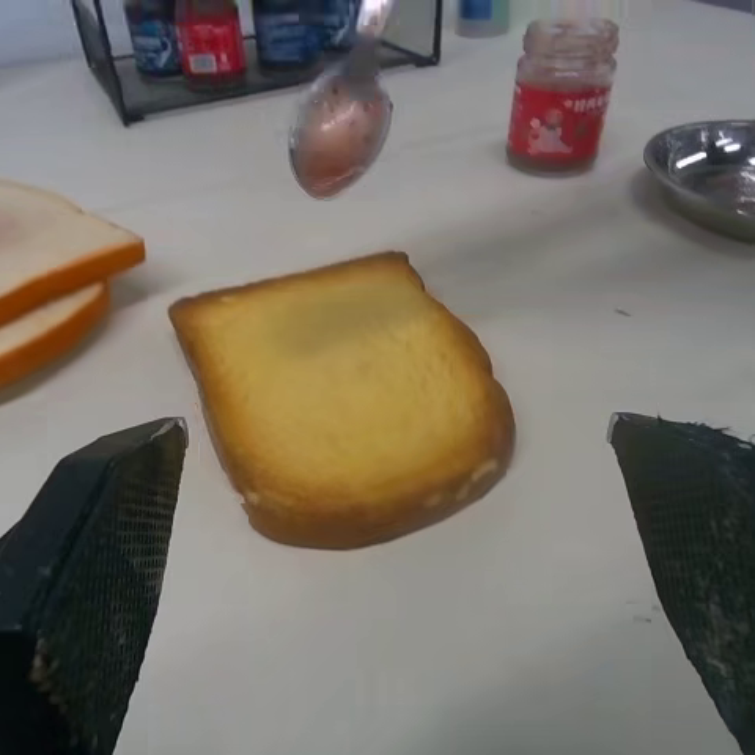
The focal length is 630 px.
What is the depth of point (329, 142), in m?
0.201
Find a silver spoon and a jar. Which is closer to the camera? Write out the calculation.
Silver spoon: pixel (343, 114), depth: about 19.8 cm
Jar: pixel (567, 63), depth: about 35.9 cm
Depths: 19.8 < 35.9
Closer: silver spoon
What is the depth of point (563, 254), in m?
0.322
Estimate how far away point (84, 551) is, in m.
0.064
